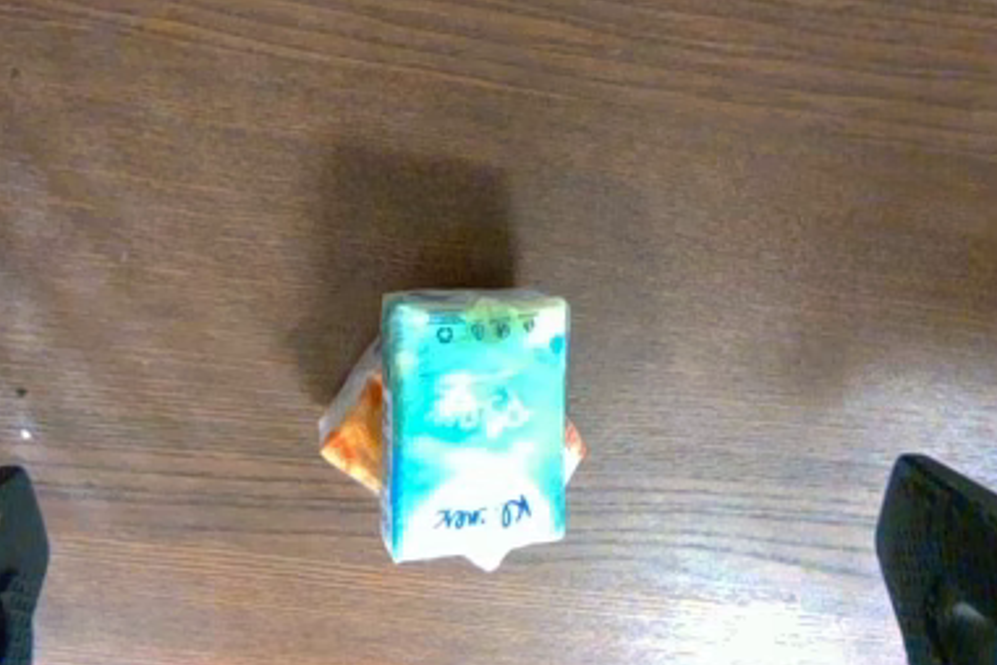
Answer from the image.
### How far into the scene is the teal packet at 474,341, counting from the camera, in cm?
23.8 cm.

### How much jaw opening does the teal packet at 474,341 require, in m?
0.052 m.

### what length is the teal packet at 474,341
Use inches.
3.2 in.

